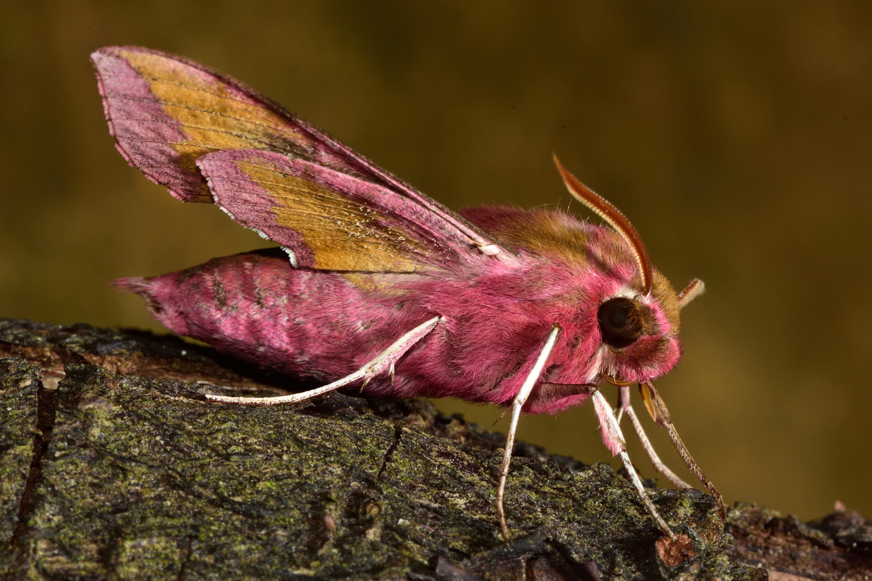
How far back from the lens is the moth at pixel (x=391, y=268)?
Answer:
50 millimetres from the camera.
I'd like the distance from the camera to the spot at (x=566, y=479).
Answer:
I'd estimate 48 millimetres.
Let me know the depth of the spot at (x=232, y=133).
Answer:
The spot at (x=232, y=133) sits about 49 millimetres away.
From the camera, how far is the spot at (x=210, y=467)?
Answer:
Estimated at 43 millimetres.
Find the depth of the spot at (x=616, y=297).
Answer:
49 millimetres, roughly.
